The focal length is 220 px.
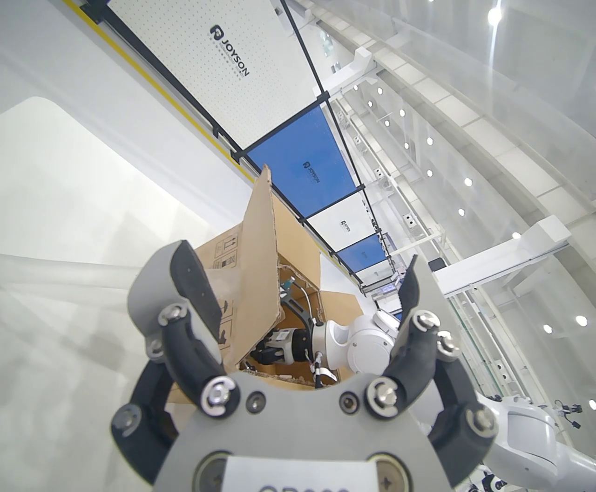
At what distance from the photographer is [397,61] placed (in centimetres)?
776.2

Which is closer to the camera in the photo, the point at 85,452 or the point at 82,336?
the point at 85,452

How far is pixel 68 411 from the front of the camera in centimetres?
20.7

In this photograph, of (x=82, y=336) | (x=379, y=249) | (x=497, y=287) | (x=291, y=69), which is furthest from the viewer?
(x=497, y=287)

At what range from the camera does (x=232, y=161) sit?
7.612 feet

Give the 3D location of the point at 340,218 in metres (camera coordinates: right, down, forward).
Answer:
(0.594, -0.452, 3.623)

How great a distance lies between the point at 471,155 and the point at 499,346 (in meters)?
6.287

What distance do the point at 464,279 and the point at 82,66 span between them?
7.874 m

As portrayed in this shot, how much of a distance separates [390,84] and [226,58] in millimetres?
8855

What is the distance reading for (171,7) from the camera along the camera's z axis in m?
1.385

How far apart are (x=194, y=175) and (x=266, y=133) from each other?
100.1cm

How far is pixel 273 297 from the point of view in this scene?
18.0 cm

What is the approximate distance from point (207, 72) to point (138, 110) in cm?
71.4

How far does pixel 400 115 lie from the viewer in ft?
27.396

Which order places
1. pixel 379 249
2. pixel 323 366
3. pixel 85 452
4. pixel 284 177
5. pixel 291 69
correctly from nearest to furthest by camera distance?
pixel 85 452 → pixel 323 366 → pixel 291 69 → pixel 284 177 → pixel 379 249

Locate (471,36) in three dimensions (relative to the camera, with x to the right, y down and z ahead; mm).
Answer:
(4449, -5579, 5266)

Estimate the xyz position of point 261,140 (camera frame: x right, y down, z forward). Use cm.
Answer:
(-44.7, -112.3, 232.8)

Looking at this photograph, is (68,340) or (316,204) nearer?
(68,340)

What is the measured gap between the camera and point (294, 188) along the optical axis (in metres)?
2.969

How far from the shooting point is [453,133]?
7.101 m

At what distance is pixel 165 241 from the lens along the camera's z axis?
0.414 meters

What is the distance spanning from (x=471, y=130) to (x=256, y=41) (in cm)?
750.3

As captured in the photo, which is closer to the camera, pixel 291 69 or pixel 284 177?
pixel 291 69
